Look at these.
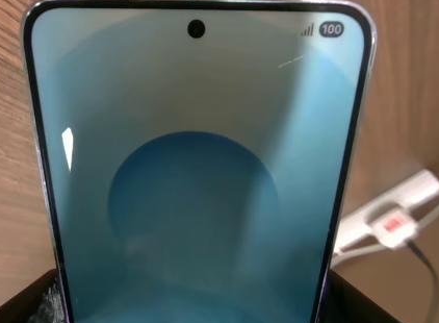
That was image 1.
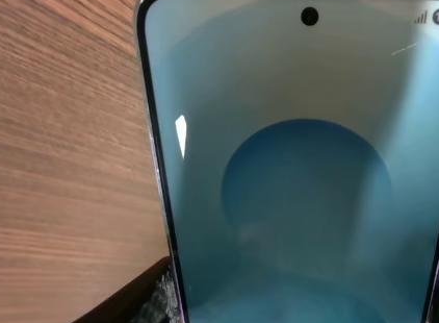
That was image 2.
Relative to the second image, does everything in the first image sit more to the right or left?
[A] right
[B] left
[B]

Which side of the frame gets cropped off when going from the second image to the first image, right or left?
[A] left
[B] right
[A]

